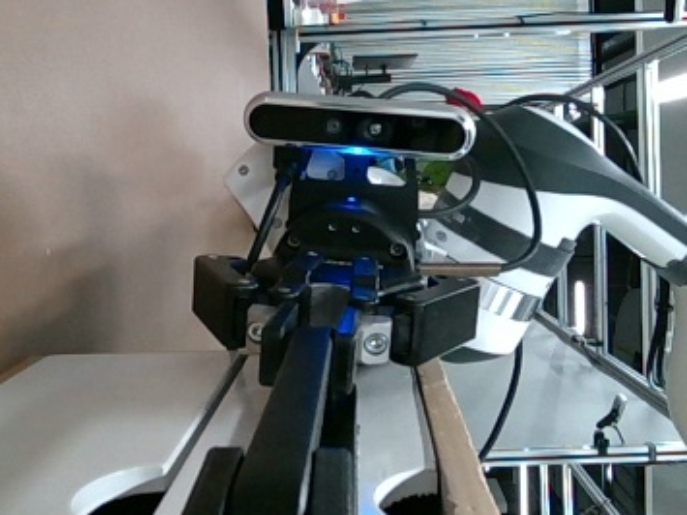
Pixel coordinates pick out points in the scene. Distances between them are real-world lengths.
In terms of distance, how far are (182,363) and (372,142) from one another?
13.8cm

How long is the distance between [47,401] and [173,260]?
15.22 inches

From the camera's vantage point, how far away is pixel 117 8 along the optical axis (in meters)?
0.530

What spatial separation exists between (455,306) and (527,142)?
214 mm

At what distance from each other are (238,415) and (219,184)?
0.645 metres

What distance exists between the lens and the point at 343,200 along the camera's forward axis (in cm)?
35.6

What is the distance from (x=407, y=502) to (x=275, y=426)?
0.276 ft

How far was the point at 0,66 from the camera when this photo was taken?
35.5 centimetres

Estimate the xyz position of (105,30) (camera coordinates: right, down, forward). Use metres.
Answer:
(-0.165, -0.158, 0.506)

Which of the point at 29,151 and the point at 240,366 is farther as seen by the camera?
the point at 29,151

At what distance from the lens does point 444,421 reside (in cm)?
26.3

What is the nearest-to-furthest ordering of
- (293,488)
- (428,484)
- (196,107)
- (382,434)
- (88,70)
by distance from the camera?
(293,488)
(428,484)
(382,434)
(88,70)
(196,107)

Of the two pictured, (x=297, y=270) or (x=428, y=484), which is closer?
(x=428, y=484)

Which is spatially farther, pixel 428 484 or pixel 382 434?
pixel 382 434

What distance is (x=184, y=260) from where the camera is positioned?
72.7 centimetres

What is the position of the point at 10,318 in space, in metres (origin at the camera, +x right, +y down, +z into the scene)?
(-0.164, 0.030, 0.366)

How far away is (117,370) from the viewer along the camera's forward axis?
348 mm

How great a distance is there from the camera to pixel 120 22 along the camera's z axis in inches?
21.26

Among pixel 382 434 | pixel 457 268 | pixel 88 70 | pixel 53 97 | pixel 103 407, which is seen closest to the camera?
pixel 382 434

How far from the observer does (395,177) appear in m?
0.370

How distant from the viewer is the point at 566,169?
508 millimetres

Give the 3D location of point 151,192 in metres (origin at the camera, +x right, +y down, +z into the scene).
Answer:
(-0.159, -0.054, 0.615)

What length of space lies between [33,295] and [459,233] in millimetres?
282
